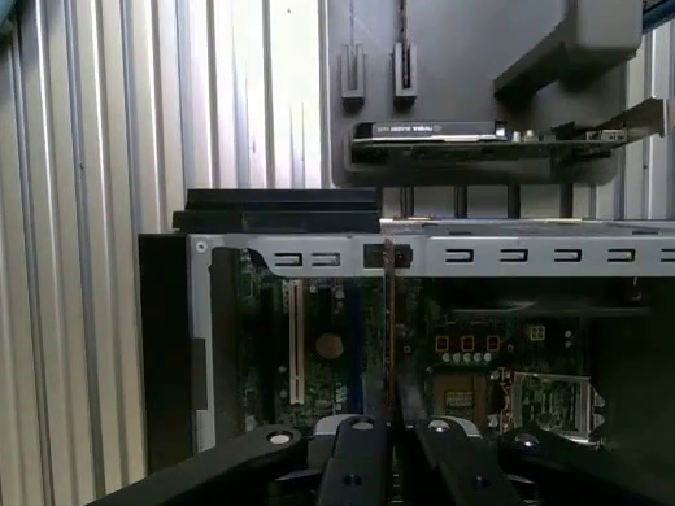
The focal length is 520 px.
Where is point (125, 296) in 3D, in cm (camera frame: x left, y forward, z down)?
(15.7, 38.3, 3.2)

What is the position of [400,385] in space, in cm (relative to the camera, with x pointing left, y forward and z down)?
(-1.9, 15.6, 4.1)

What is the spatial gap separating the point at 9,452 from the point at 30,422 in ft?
0.099

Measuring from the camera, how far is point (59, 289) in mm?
384

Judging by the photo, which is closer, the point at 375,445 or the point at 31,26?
the point at 375,445

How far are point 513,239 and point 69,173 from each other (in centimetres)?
31.9

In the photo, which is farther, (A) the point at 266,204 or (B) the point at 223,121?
(B) the point at 223,121

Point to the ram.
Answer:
[386, 323]

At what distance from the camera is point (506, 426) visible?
368mm

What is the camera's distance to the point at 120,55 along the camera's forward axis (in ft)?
1.199

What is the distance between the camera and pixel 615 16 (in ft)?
0.722

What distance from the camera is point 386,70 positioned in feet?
1.165

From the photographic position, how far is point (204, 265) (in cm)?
21.4

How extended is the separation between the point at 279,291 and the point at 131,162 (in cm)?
14.3

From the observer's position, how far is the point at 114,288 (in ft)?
1.256

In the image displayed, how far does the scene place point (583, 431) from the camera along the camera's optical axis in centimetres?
35.0

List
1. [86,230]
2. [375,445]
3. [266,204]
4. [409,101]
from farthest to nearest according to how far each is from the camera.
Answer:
[86,230] > [409,101] > [266,204] > [375,445]

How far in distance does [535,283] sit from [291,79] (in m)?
0.232
